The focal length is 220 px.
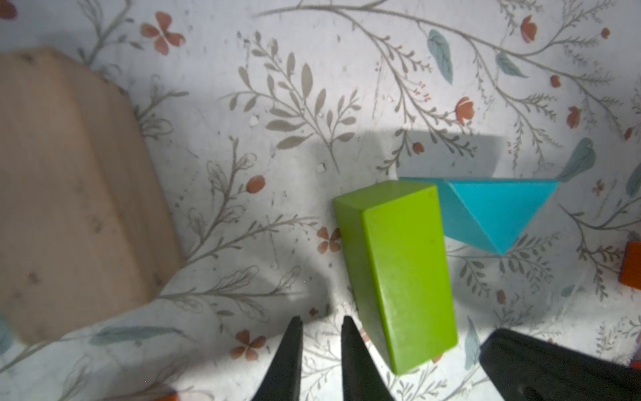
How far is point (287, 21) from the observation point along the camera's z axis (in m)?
0.082

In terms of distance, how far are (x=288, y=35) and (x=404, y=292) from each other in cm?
9.4

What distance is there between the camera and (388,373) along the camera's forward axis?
0.114 meters

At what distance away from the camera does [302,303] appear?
0.097m

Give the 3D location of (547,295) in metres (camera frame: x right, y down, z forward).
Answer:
(0.140, 0.055, 0.138)

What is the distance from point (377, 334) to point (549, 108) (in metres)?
0.143

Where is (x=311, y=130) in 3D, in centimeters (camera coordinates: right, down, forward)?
(-0.4, -2.6, 8.9)

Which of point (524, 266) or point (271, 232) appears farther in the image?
point (524, 266)

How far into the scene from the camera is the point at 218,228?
0.278 ft

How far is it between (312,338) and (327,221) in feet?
0.164

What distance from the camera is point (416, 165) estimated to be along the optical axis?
0.338ft

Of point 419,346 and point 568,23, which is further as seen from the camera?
point 568,23

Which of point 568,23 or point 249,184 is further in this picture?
point 568,23

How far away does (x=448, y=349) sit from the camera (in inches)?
3.21

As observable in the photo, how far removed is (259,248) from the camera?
9.0cm

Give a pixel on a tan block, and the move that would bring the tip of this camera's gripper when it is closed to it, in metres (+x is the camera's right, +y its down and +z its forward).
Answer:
(69, 194), offset (-0.056, -0.052, -0.046)

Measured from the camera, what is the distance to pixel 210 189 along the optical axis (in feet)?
0.270
